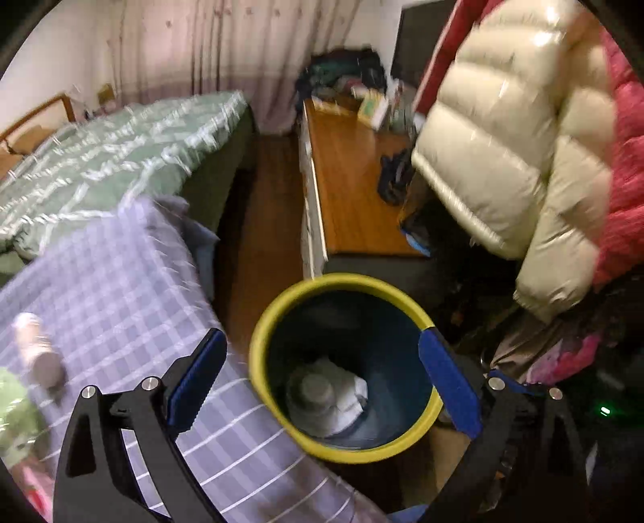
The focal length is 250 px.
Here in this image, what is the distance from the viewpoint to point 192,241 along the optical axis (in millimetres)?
386

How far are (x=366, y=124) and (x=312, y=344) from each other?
1.349 meters

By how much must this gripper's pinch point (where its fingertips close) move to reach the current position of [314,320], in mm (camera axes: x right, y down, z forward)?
(-7, 44, 218)

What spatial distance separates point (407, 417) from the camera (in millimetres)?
264

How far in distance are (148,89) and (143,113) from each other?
1171 millimetres

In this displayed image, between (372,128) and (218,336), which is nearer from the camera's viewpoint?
(218,336)

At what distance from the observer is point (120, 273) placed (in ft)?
0.704

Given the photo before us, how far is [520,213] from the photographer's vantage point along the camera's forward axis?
218 millimetres

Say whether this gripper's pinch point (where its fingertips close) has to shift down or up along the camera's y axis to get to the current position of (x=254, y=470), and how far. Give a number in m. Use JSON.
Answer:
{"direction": "down", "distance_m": 0.119}

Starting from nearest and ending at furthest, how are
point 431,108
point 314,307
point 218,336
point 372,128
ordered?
point 218,336 < point 314,307 < point 431,108 < point 372,128

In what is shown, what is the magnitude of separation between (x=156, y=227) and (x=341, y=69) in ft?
6.366

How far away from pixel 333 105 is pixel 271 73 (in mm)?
1144

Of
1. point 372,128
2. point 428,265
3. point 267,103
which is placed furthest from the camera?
point 267,103

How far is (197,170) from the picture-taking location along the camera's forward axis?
0.811m

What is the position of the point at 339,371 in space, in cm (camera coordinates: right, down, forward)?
(3.9, 20.6, 44.9)

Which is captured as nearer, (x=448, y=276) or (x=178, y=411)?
(x=178, y=411)

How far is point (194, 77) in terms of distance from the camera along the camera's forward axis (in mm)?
1784

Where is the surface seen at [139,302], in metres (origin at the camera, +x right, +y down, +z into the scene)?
(-0.185, 0.038, 0.204)

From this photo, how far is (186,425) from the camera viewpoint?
0.062m

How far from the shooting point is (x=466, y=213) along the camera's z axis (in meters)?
0.299

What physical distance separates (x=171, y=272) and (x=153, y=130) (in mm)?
1235

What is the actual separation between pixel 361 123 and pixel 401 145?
0.332 meters

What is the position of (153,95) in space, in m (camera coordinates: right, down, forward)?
(-1.846, -1.881, 1.784)

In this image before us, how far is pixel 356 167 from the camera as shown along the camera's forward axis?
2.770ft

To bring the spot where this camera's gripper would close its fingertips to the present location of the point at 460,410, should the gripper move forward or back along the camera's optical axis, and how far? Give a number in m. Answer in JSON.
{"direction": "back", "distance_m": 0.065}

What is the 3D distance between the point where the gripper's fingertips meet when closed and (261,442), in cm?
11.1
